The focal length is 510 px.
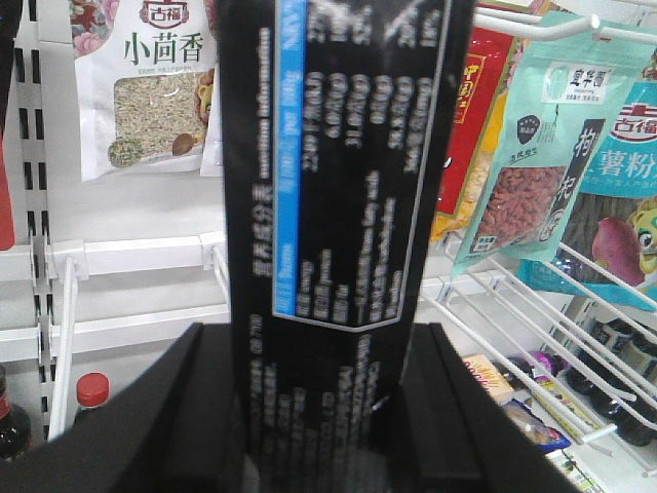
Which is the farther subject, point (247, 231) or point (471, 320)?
point (471, 320)

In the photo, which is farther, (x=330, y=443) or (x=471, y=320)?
(x=471, y=320)

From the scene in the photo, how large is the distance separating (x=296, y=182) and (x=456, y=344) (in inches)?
34.30

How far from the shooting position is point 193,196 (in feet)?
1.725

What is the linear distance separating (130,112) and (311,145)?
1.136ft

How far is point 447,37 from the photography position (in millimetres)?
64

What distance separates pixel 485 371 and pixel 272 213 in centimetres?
90.8

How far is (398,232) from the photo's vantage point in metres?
0.081

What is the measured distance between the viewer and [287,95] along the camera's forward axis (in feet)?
0.233

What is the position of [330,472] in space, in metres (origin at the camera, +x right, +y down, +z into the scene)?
(0.002, 0.046, 0.094)

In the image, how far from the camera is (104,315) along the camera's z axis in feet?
1.818

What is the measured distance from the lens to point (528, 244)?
0.418 meters

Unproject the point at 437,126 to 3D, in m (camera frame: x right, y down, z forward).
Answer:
(0.017, -0.014, 0.073)

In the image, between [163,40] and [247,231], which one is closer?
[247,231]

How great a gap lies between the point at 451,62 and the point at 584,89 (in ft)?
1.140

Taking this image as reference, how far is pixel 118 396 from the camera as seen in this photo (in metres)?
0.088

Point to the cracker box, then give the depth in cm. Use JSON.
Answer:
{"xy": [345, 155], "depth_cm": 7.4}

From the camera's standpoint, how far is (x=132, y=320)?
1.840ft
